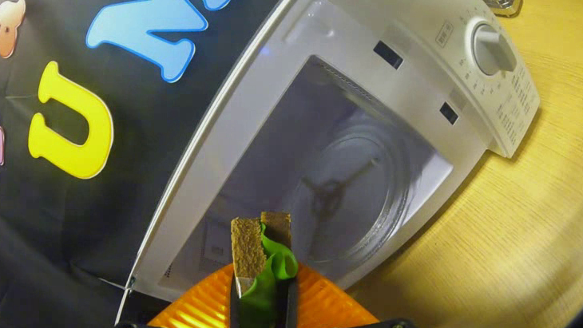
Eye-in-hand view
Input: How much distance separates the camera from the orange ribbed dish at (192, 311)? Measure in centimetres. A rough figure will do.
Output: Approximately 8 centimetres.
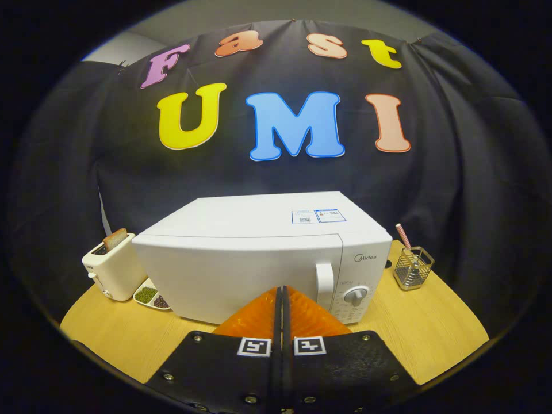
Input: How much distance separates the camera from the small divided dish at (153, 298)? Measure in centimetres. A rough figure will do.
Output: Approximately 38 centimetres.
